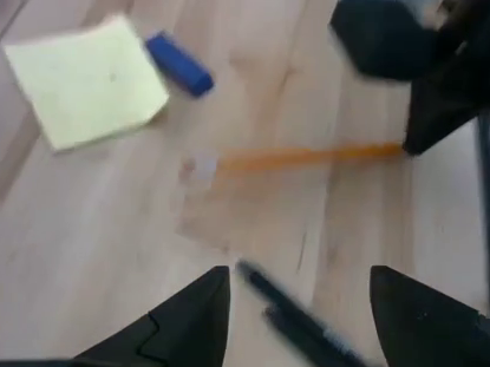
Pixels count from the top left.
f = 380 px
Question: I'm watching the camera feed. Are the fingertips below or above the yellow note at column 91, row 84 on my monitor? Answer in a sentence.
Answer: The fingertips appear below the yellow note at column 91, row 84 in the image.

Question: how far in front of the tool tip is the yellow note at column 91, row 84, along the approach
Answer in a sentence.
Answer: The fingertips would come level with the yellow note at column 91, row 84 after a forward move of 0.149m.

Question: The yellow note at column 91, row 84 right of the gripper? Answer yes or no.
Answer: No.

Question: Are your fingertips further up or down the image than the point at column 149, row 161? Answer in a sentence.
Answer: The fingertips are further down in the image.

